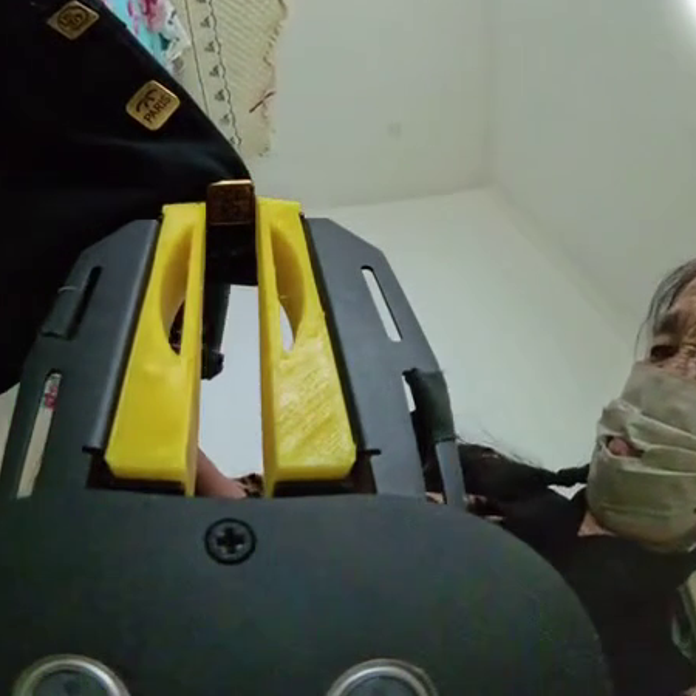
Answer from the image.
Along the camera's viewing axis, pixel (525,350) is 229.0 cm out.
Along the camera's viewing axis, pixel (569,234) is 260.7 cm out.
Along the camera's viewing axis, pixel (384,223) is 314.4 cm out.
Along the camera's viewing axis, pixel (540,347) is 229.4 cm out.
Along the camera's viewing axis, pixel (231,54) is 226.2 cm out.
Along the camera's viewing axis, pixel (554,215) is 269.6 cm out.
